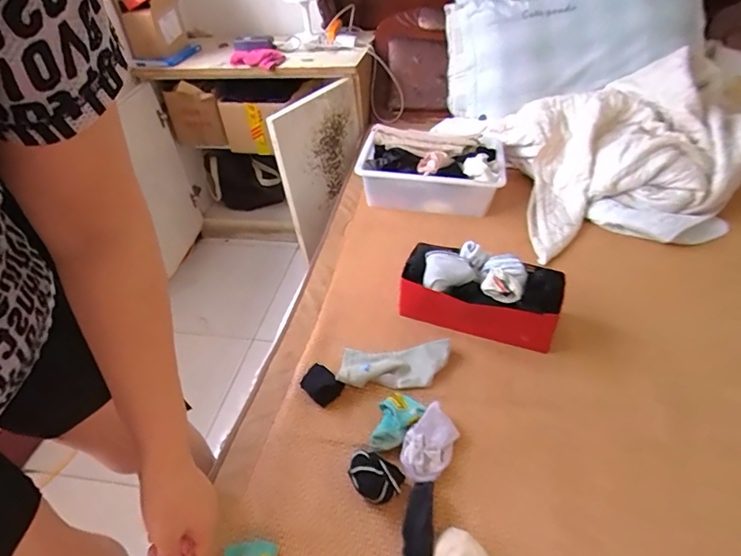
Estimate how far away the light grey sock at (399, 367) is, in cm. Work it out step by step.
Endpoints: (337, 373), (447, 362)
Physical size ≈ 19.0 cm
Apparent size = √((447 - 337)² + (373 - 362)²) = 111 px
Focal length ≈ 450 px
Depth = focal length × physical size / apparent size = 450 × 19.0 / 111 = 77.0 cm
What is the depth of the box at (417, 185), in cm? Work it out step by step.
Endpoints: (355, 163), (506, 180)
Physical size ≈ 40.0 cm
Apparent size = √((506 - 355)² + (180 - 163)²) = 152 px
Depth = focal length × physical size / apparent size = 450 × 40.0 / 152 = 118.4 cm
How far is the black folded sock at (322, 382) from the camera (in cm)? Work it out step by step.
Endpoints: (307, 370), (337, 398)
Physical size ≈ 6.7 cm
Apparent size = √((337 - 307)² + (398 - 370)²) = 41 px
Depth = focal length × physical size / apparent size = 450 × 6.7 / 41 = 73.5 cm
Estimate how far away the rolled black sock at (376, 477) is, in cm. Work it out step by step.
Endpoints: (350, 459), (400, 492)
Physical size ≈ 8.2 cm
Apparent size = √((400 - 350)² + (492 - 459)²) = 60 px
Depth = focal length × physical size / apparent size = 450 × 8.2 / 60 = 61.5 cm
